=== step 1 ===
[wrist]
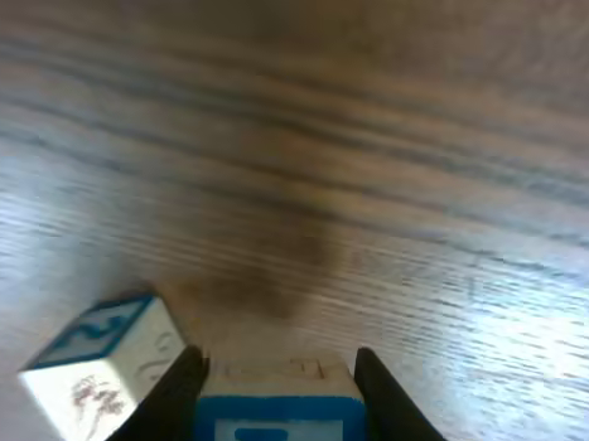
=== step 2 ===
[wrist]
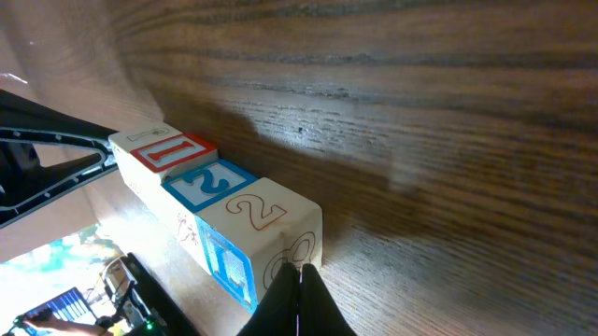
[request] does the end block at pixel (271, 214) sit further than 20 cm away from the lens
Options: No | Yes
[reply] No
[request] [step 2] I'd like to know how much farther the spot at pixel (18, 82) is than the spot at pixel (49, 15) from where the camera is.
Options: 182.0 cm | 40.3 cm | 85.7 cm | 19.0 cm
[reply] 40.3 cm
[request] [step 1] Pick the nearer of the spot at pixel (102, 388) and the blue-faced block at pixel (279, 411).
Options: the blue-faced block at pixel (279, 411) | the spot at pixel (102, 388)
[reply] the blue-faced block at pixel (279, 411)
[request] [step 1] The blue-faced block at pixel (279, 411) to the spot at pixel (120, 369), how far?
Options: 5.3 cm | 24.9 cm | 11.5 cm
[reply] 5.3 cm
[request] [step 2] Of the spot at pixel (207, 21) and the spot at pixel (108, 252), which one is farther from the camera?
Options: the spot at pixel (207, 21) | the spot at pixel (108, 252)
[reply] the spot at pixel (108, 252)
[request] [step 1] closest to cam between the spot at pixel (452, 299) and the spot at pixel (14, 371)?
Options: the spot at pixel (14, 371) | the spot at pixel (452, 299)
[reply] the spot at pixel (452, 299)
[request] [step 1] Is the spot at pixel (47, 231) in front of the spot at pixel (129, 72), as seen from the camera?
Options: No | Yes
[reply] No
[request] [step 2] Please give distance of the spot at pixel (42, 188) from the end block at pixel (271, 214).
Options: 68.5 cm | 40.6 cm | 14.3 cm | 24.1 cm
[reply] 14.3 cm
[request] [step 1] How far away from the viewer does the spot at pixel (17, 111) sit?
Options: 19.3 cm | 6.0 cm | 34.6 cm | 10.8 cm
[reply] 10.8 cm
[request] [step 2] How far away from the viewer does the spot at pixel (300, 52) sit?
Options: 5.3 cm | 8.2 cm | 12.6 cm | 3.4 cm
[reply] 8.2 cm
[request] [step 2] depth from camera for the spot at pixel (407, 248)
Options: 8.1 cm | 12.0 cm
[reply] 8.1 cm
